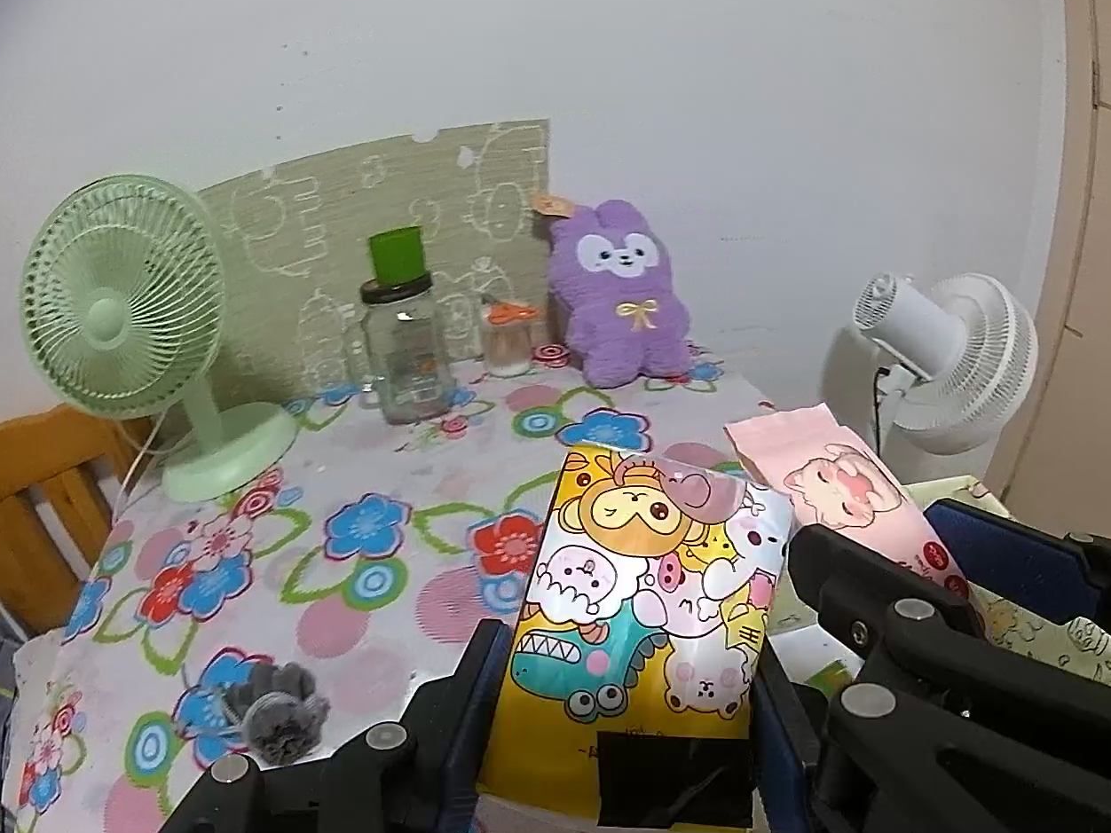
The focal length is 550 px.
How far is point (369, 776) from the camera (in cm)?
6.2
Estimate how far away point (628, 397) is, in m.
0.54
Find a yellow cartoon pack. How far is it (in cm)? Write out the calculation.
Location: (647, 619)
Edge pixels: (520, 613), (753, 669)
Size in the image = sqrt((753 - 520)**2 + (669 - 613)**2) = 240 px
Real size ~ 4.4 cm
Distance from the camera = focal length * real size / size in the image = 550 * 4.4 / 240 = 10.1 cm
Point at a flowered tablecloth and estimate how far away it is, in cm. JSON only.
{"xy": [363, 548], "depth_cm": 36.7}
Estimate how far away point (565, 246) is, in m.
0.54
